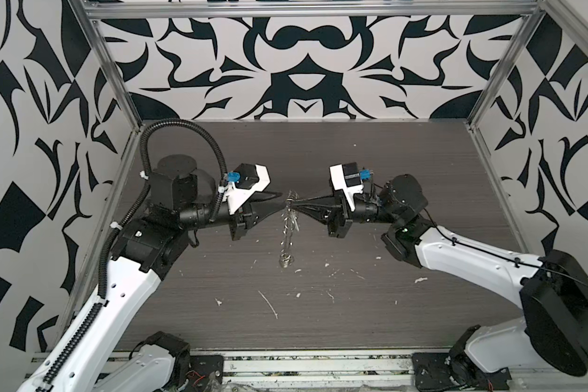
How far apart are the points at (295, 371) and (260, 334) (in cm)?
10.8
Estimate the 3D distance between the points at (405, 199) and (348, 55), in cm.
61.8
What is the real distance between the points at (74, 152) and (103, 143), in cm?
14.9
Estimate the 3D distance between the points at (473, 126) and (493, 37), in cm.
34.4
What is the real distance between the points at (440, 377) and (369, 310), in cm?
18.9
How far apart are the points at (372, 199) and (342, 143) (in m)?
0.546
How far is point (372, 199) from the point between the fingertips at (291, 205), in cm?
14.5
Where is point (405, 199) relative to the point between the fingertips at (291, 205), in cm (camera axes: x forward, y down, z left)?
-6.4, -1.8, -18.7
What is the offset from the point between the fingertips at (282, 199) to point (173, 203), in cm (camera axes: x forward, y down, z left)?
-12.8, -0.9, 15.4
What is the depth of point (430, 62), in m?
1.104
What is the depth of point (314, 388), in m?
0.744
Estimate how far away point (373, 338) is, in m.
0.807
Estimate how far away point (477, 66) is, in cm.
111.1
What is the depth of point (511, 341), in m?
0.539
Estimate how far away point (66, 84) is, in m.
0.898
